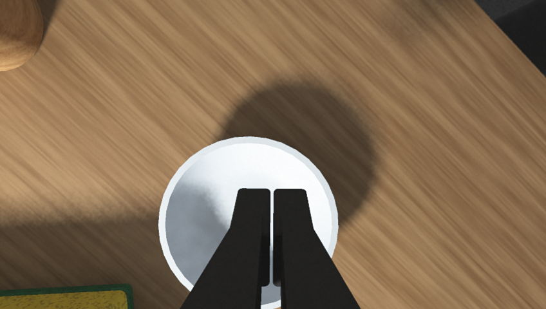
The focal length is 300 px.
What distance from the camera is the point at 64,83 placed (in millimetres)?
154

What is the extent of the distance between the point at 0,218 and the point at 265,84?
0.515ft

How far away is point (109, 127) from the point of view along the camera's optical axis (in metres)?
0.156

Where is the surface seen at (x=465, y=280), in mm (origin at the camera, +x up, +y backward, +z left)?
(-69, -166, -106)

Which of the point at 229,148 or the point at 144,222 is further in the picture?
the point at 144,222

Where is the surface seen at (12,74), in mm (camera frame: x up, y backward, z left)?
(41, -154, 133)

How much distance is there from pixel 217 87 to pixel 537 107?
6.65 inches

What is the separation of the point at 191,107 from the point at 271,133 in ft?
0.143

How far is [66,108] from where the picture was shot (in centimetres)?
15.5

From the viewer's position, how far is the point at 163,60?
0.506ft

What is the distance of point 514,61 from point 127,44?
0.201 m

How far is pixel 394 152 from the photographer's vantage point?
0.160 meters

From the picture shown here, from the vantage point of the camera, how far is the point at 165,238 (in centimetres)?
13.9

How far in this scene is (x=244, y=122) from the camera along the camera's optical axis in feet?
0.516

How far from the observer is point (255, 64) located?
0.155 metres

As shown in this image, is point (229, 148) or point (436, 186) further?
point (436, 186)

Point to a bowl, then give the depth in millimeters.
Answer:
(214, 197), 156 millimeters
